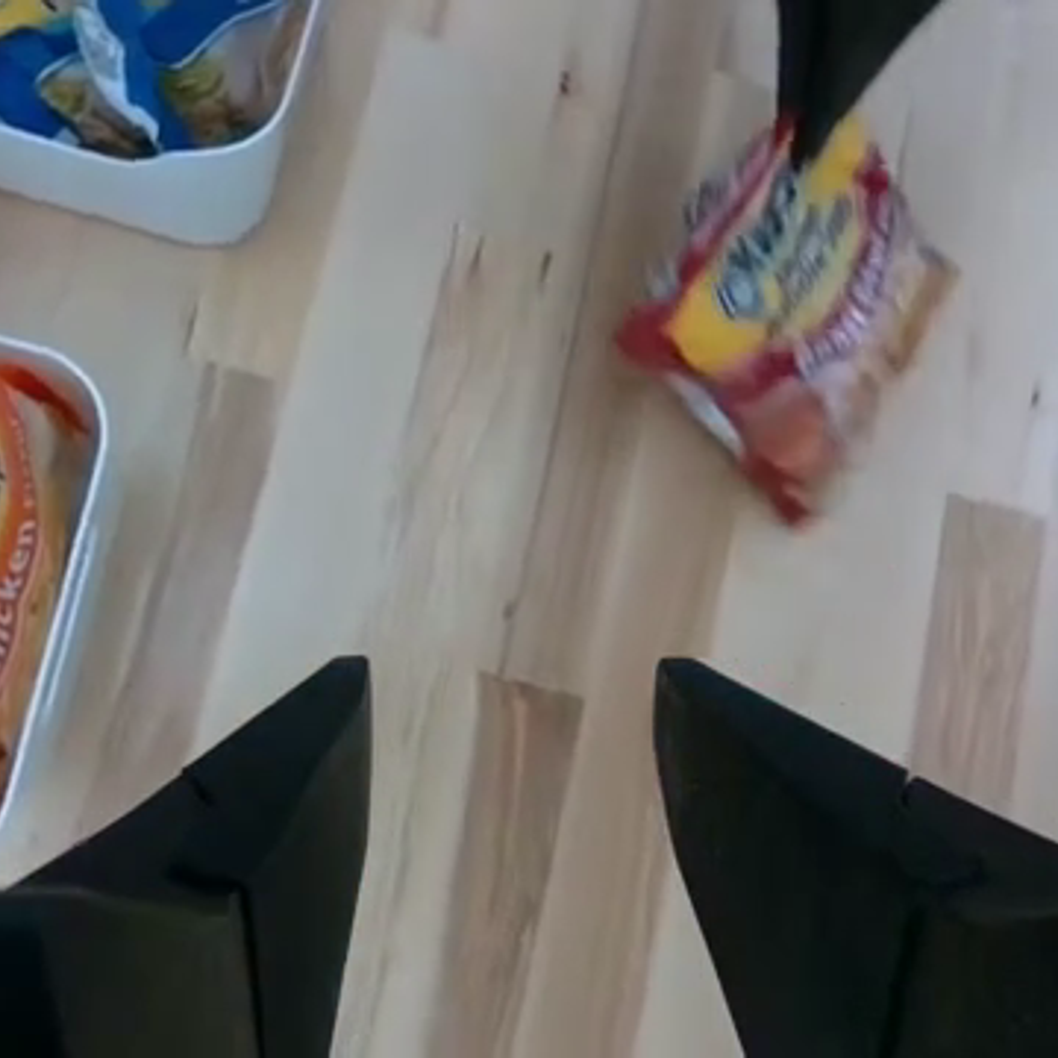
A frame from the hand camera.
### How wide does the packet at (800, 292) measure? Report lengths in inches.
3.7

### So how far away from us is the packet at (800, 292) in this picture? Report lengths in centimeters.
33.4

